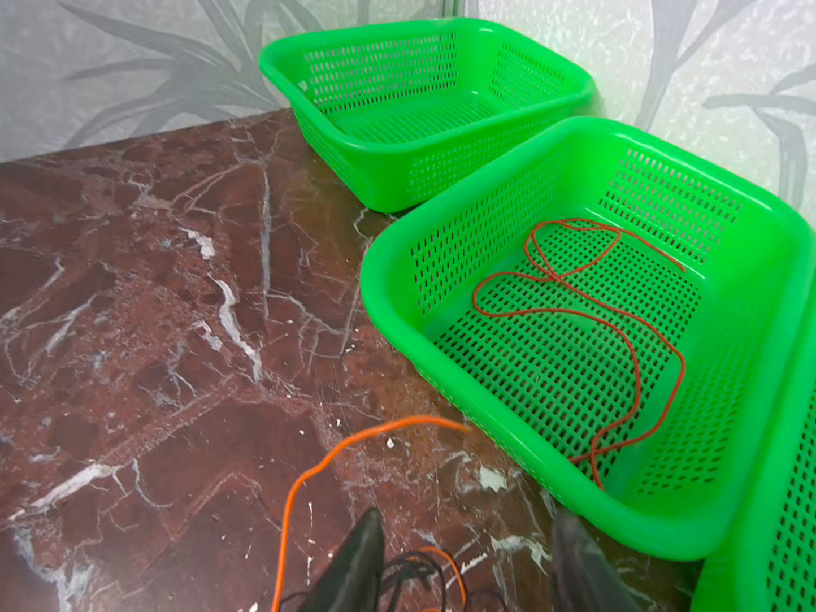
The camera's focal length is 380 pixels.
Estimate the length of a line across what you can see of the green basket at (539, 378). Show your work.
Actual span ≈ 26.2 cm
Opposite edges: (402, 218), (771, 406)
Span in pixels = √((771 - 402)² + (406 - 218)²) = 414 px
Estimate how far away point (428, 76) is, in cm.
59.5
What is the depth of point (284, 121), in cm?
53.0
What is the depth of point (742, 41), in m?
0.393
